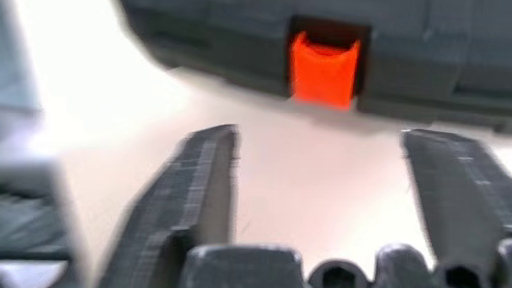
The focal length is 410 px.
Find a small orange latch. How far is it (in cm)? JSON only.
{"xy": [323, 70], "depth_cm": 16.4}
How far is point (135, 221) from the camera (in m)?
0.06
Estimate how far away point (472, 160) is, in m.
0.08
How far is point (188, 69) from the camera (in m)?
0.21
